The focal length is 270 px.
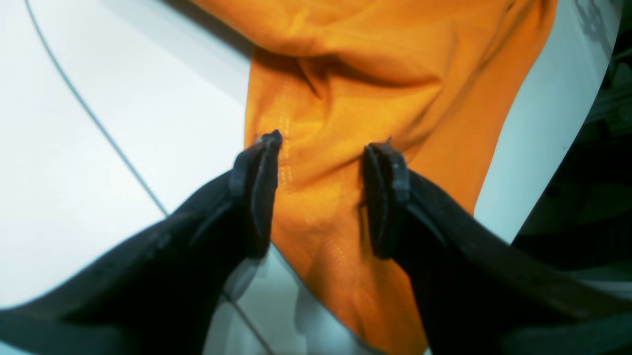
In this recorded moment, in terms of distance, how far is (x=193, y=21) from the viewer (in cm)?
10.8

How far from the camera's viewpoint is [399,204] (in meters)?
0.075

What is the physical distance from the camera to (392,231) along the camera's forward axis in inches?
3.16

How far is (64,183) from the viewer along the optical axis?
0.086 m

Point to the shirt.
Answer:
[356,73]
